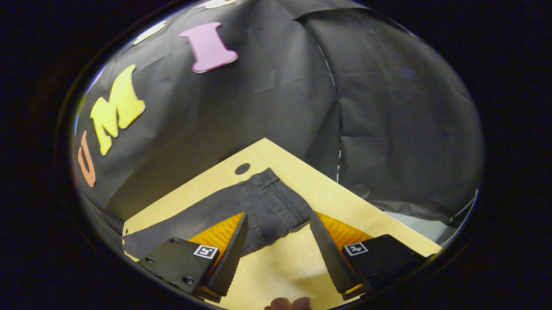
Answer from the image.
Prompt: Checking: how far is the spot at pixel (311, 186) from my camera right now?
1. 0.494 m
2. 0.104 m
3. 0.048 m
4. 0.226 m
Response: 4.

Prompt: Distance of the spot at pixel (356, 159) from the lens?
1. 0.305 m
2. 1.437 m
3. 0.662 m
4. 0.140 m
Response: 3.

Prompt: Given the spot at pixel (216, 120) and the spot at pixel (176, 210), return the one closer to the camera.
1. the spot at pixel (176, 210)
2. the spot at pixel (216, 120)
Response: 1.

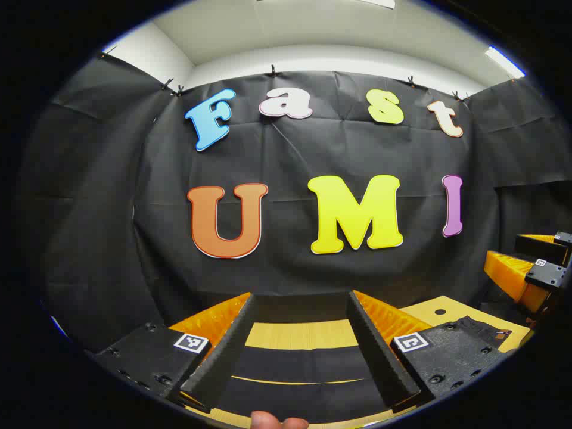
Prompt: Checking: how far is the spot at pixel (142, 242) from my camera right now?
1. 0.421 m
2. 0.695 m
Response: 2.

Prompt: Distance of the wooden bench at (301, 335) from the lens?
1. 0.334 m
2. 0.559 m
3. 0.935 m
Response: 2.

